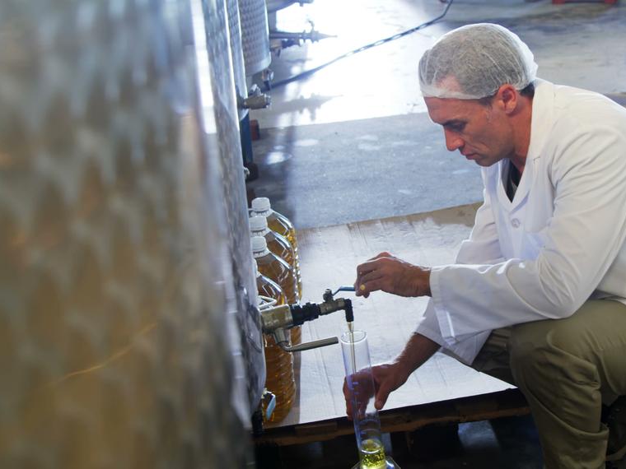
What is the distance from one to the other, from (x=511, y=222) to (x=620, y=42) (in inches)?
218

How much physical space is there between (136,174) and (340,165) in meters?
4.44

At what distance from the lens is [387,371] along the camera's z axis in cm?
215

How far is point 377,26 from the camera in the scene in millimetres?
8719

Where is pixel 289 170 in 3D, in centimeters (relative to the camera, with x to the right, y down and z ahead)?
(-13, -36, 485)

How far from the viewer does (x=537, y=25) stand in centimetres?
805

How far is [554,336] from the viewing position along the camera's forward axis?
197 cm

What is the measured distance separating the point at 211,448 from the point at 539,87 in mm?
1672

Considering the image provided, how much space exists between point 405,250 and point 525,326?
1.23 m

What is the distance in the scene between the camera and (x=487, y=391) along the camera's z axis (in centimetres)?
223

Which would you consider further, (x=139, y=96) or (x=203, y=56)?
(x=203, y=56)

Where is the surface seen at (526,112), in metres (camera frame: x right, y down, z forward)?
(0.52, -0.30, 2.06)

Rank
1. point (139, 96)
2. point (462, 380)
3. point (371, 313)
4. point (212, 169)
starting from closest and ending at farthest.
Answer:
point (139, 96) → point (212, 169) → point (462, 380) → point (371, 313)

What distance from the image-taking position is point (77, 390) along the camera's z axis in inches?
15.8

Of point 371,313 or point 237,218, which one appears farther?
point 371,313

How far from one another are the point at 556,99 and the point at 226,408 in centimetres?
158

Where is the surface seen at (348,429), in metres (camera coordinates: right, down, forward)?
(0.09, 0.50, 2.21)

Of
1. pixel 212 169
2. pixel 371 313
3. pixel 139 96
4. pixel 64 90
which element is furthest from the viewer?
pixel 371 313

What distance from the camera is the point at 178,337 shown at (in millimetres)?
526

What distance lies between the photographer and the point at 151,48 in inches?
19.5

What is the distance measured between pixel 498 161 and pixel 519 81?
253 mm

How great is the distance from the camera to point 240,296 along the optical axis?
0.92 m
